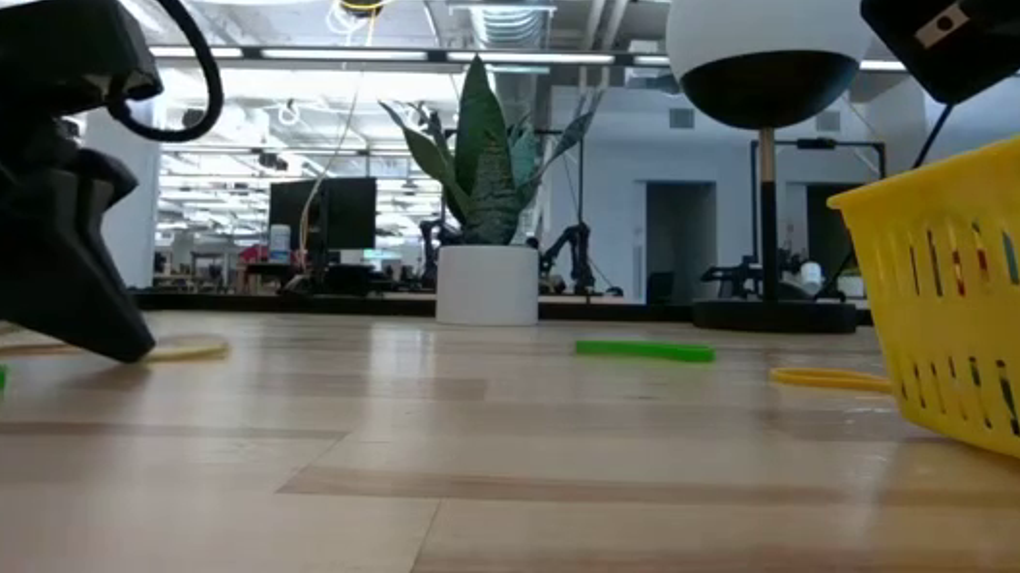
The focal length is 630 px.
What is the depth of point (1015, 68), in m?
0.241
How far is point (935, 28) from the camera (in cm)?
26.1
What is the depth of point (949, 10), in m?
0.253
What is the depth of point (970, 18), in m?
0.248
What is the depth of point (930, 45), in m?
0.266
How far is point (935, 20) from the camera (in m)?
0.259
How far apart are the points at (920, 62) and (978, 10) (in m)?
0.107
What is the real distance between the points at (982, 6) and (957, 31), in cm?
11.5
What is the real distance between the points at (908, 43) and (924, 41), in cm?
0.7
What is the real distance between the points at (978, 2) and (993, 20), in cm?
0.6
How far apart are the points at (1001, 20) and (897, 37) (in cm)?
10.7
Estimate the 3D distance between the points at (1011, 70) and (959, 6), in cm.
3.2
